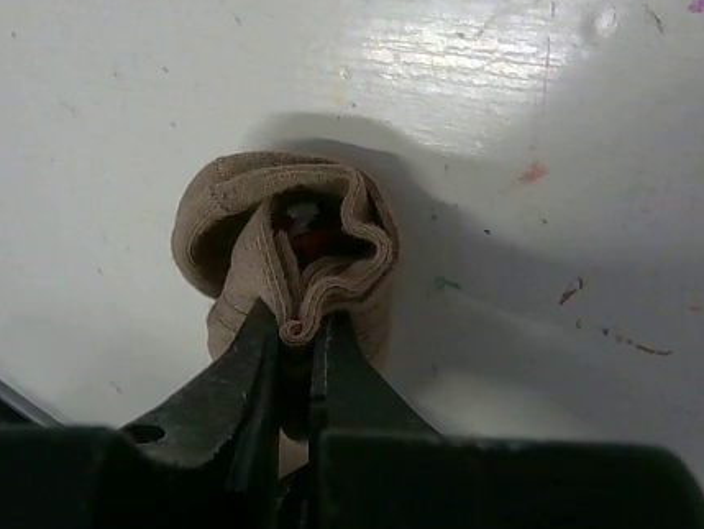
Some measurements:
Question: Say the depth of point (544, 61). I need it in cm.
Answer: About 11.5 cm.

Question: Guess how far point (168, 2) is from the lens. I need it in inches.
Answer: About 6.4 in.

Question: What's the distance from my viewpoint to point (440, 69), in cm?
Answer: About 12.7 cm.

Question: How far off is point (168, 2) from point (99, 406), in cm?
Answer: About 26.1 cm.

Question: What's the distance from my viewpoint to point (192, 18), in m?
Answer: About 0.160 m.

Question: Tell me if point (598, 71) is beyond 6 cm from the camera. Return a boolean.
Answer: True

